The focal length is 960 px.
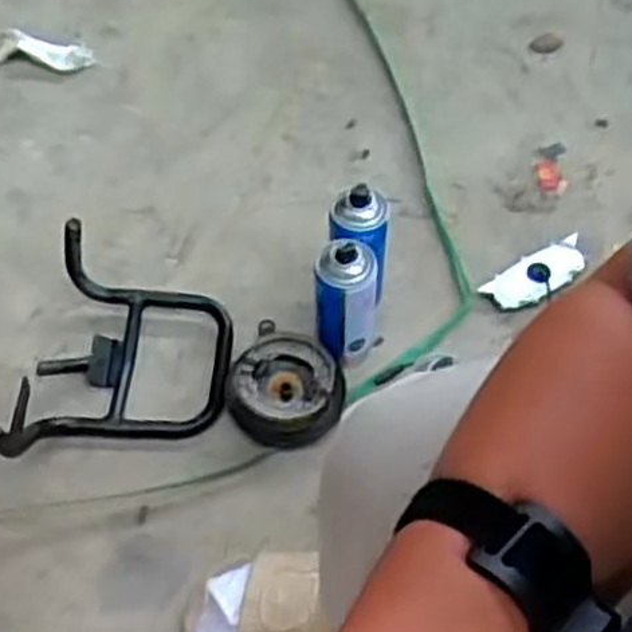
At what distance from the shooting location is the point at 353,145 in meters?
1.215

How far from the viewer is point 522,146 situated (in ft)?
4.035

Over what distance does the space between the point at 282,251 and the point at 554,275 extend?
0.322 metres

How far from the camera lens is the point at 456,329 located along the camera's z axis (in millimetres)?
1095

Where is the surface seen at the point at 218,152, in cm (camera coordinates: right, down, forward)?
(-12.1, -20.3, 119.7)

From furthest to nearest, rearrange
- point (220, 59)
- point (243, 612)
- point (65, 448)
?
point (220, 59) → point (65, 448) → point (243, 612)

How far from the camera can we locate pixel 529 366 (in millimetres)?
385

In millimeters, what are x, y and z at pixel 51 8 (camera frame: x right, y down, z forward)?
(-343, -400, 1257)

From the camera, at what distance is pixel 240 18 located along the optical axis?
50.37 inches

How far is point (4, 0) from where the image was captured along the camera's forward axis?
1289 millimetres

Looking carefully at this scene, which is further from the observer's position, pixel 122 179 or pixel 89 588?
pixel 122 179

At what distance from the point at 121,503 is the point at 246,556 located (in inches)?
5.38

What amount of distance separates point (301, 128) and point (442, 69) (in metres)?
0.221

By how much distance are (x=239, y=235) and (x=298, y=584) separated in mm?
451

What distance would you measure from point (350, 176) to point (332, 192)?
0.111 ft

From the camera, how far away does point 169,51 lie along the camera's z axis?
125.2cm

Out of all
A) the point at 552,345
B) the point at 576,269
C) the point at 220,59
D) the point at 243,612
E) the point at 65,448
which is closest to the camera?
the point at 552,345

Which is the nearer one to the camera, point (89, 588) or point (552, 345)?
point (552, 345)

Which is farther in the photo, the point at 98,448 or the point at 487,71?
the point at 487,71

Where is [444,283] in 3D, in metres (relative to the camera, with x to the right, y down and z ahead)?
(0.152, -0.038, 1.130)

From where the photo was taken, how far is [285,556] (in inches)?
35.72

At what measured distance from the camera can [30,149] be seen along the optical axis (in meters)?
1.191

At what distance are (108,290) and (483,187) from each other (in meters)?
0.471
